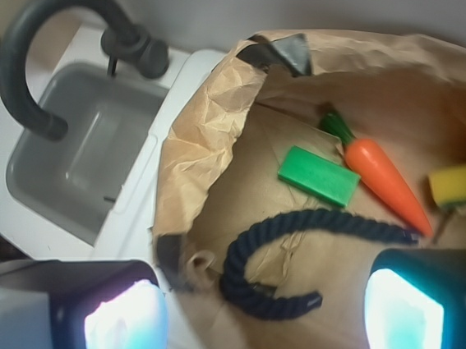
Width-wise, the green block comes in at 0.030 metres.
The actual length of the green block is close to 0.059 metres.
Seen from the camera, the green block lies at a depth of 0.219 metres.
